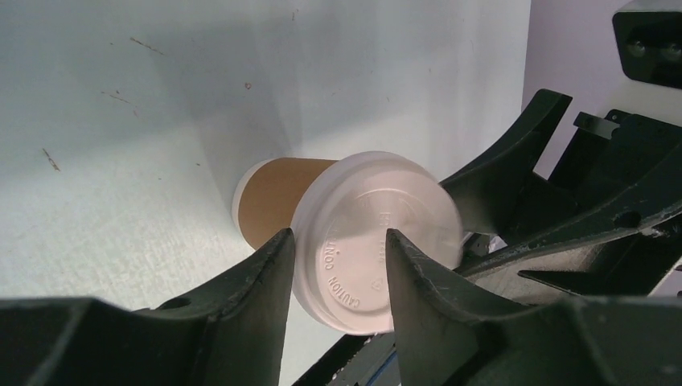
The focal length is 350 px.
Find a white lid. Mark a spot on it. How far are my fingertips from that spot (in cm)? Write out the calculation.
Where the fingertips would meet: pixel (339, 235), depth ≈ 14.9 cm
White lid: pixel (375, 193), depth ≈ 15.0 cm
Ahead = object depth - fingertip depth = 15.0 - 14.9 = 0.1 cm
Right of the fingertips ≈ 1.6 cm
Down from the fingertips ≈ -1.8 cm
Straight-line distance = √(ahead² + right² + down²) = √(0.1² + 1.6² + (-1.8)²) = 2.4 cm
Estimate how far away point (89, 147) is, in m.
0.16
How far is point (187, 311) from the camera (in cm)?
6.3
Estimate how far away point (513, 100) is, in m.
0.56
